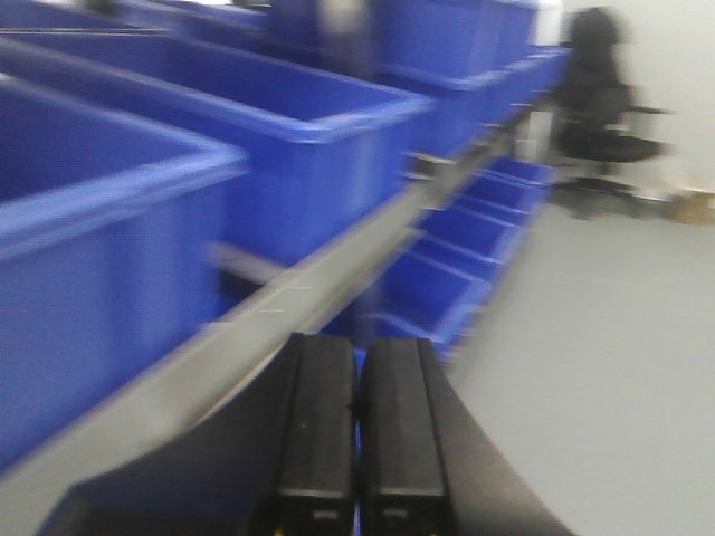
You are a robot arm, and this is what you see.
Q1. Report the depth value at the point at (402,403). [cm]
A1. Its depth is about 9.4 cm.

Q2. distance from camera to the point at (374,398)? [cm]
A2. The point at (374,398) sits about 9.6 cm away.

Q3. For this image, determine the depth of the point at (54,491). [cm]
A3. Estimated at 35.8 cm.

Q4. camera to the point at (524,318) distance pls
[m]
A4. It's roughly 2.199 m from the lens.

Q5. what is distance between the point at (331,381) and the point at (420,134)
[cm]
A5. approx 93.0 cm

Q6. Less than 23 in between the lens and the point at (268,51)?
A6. No

